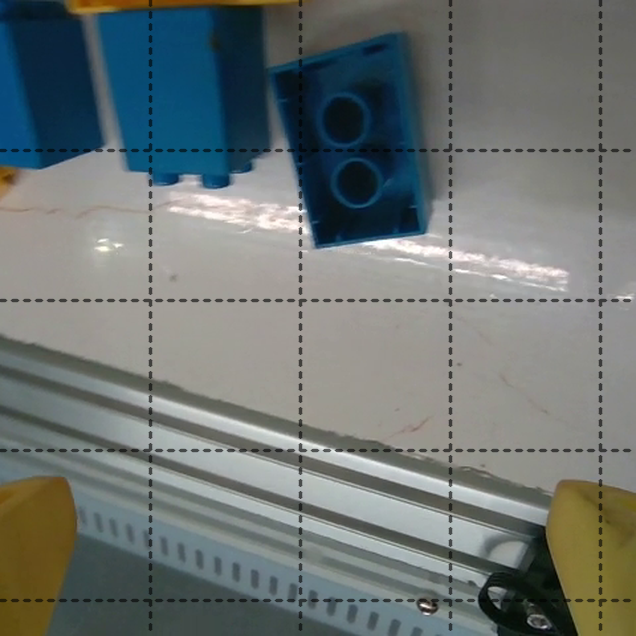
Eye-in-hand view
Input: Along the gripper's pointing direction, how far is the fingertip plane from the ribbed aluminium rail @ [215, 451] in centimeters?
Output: 12.0 cm.
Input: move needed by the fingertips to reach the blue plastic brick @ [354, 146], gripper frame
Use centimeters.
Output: 1.1 cm to the right, then 5.1 cm up, then 7.2 cm forward.
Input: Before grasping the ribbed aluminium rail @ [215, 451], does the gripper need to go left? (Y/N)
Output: Y.
